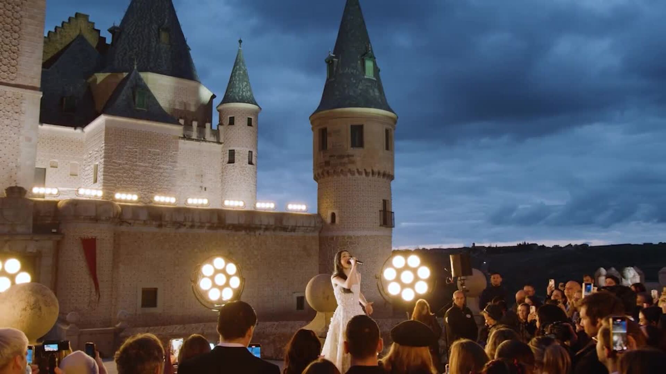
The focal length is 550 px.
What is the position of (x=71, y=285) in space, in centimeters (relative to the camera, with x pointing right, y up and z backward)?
(-840, -316, -1756)

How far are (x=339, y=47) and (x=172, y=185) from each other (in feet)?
36.9

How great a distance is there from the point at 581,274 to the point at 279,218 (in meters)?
26.3

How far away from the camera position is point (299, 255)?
24.8 metres

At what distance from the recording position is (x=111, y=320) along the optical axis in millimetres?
18484

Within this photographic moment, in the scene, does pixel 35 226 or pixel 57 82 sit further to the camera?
pixel 57 82

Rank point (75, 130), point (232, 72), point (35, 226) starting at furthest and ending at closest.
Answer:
point (232, 72)
point (75, 130)
point (35, 226)

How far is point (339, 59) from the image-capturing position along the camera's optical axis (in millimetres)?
26391

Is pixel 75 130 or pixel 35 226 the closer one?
pixel 35 226

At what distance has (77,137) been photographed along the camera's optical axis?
2938cm

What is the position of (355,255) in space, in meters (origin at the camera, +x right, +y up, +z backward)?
(1.04, -3.14, -25.02)

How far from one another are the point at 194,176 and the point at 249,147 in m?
3.81

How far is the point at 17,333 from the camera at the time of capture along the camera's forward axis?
3.40m

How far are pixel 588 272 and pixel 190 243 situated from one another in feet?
101

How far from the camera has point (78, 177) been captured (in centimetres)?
2927

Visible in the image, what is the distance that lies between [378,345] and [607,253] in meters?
48.5

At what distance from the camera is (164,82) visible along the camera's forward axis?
31891 millimetres

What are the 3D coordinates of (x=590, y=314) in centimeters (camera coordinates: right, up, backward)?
(234, -116, -497)

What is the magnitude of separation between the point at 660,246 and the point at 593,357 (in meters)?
48.4

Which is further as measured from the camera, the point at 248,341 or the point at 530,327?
the point at 530,327

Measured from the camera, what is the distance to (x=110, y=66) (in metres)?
31.0

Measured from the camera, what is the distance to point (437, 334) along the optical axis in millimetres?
7234

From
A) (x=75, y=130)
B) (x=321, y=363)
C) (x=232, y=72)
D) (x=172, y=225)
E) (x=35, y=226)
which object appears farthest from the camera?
(x=232, y=72)
